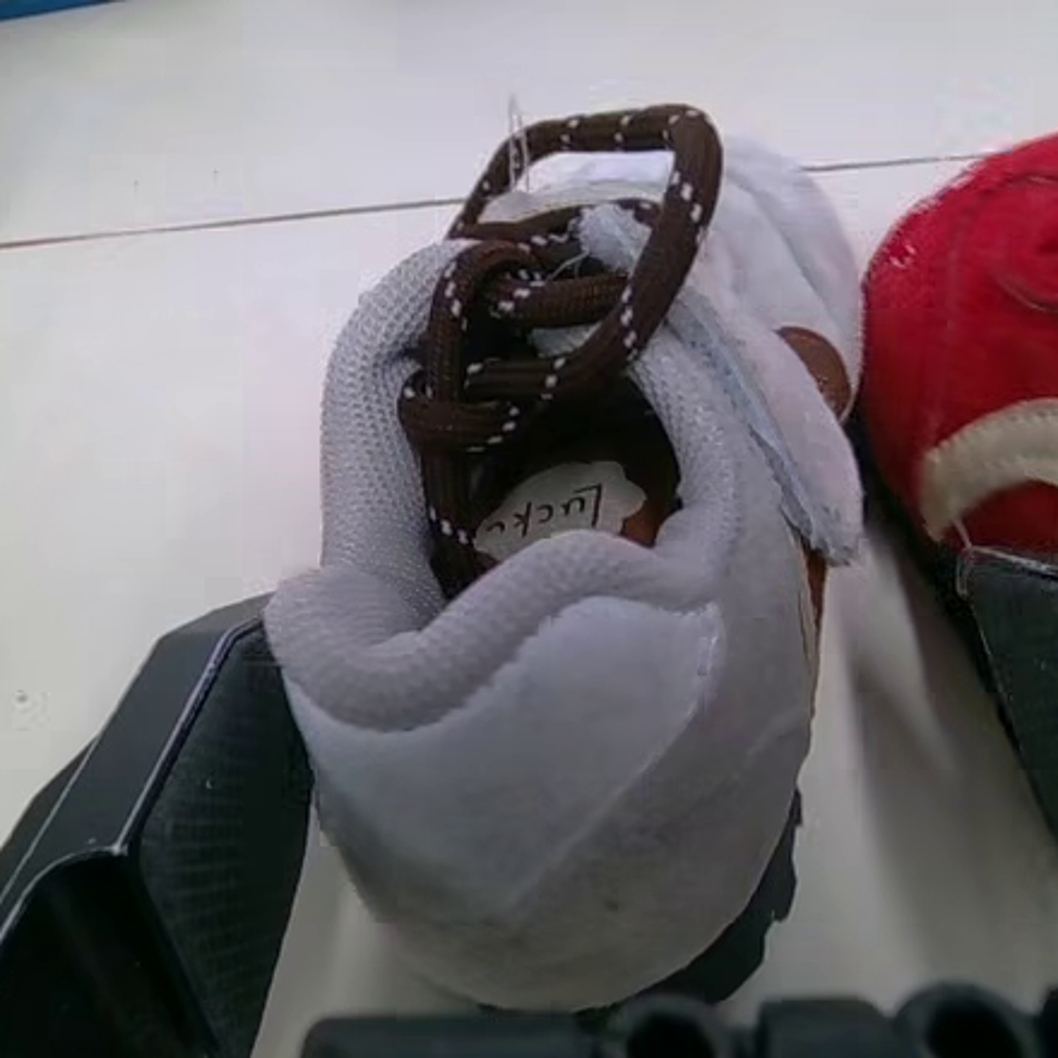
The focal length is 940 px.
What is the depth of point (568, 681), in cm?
6.5
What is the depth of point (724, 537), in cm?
7.3
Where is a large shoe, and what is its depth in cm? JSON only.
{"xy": [547, 643], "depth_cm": 6.5}
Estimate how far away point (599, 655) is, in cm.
6.5
